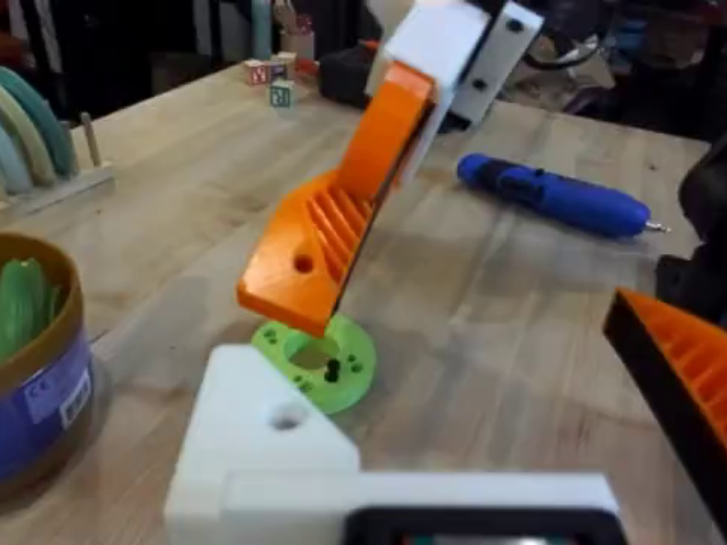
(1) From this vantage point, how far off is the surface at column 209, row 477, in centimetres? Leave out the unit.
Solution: 9.6
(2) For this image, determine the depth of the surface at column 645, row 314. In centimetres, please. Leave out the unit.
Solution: 15.1
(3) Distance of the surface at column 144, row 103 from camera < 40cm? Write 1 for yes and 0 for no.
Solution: 0
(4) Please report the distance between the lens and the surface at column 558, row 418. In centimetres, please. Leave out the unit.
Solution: 37.4
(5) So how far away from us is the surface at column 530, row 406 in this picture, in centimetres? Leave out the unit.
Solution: 38.1
